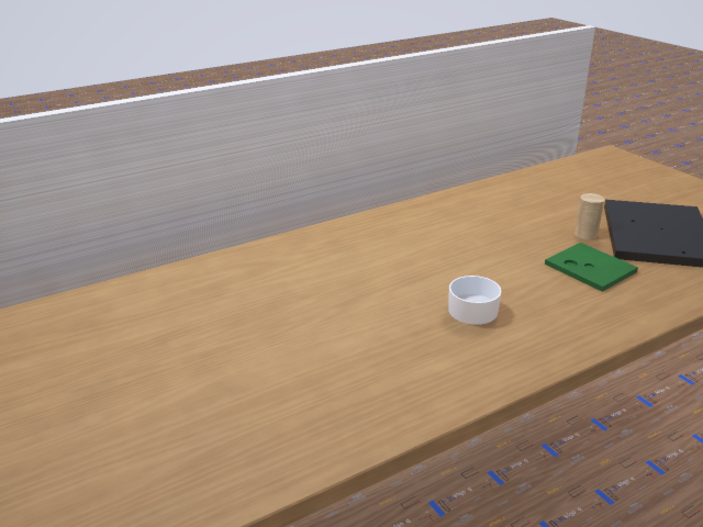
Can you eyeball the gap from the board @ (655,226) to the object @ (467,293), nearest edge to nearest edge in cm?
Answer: 28
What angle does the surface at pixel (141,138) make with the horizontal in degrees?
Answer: 90
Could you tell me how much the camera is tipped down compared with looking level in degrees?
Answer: 30
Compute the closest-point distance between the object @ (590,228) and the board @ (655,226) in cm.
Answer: 2
